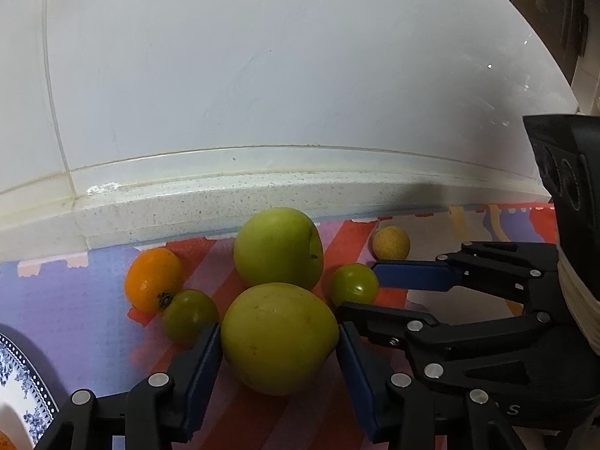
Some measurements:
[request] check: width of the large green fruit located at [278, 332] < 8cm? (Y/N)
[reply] Y
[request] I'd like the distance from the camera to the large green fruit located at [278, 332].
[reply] Maybe 9.5cm.
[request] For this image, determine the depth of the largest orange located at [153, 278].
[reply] Looks like 12.8cm.
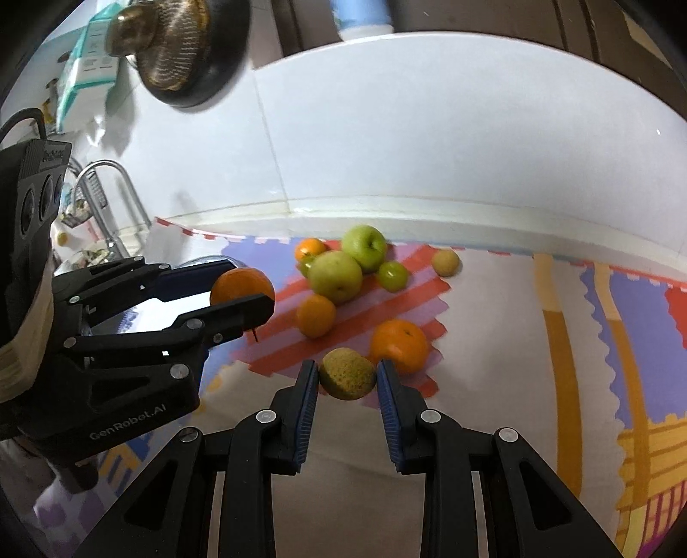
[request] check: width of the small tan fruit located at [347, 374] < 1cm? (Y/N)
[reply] N
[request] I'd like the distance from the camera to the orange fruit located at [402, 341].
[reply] Maybe 17.4cm.
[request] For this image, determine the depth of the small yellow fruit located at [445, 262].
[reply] Looks like 25.0cm.
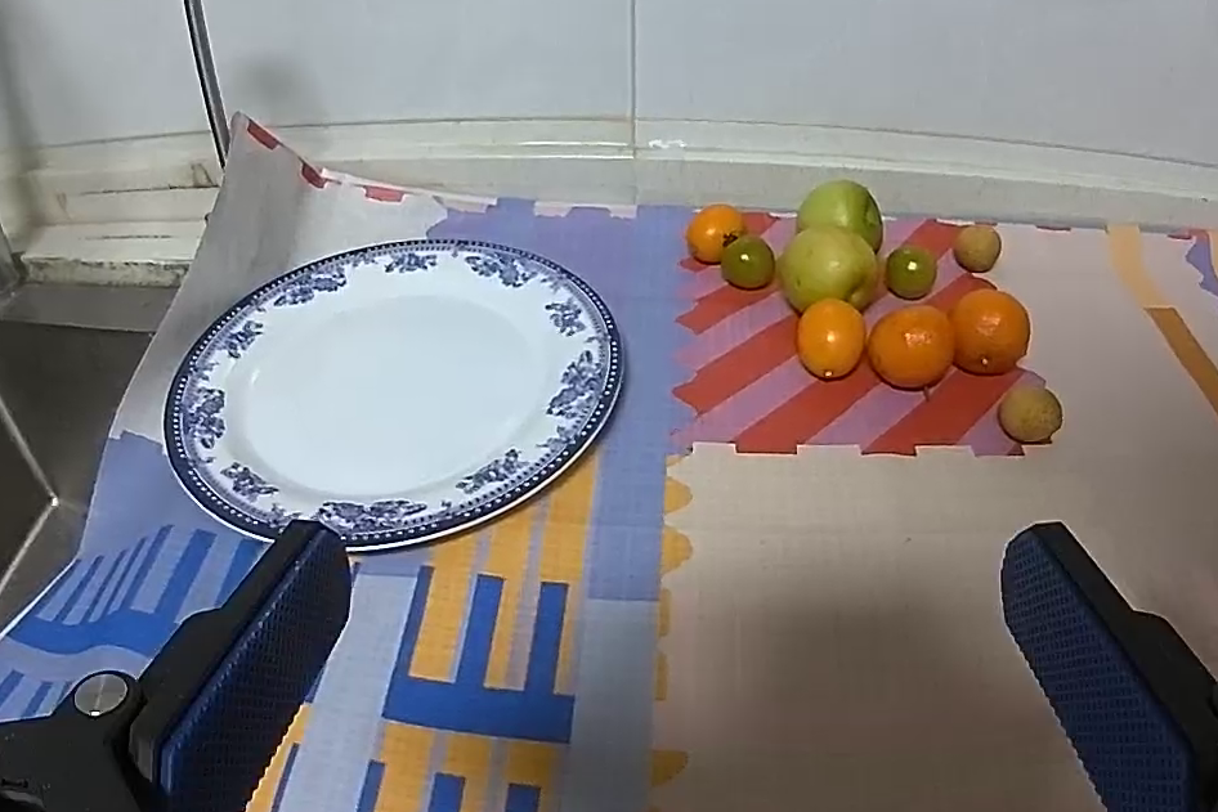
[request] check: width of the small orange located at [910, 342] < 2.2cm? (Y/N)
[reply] N
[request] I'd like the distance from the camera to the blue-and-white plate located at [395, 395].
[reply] Maybe 35.0cm.
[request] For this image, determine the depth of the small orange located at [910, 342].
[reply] Looks like 34.7cm.
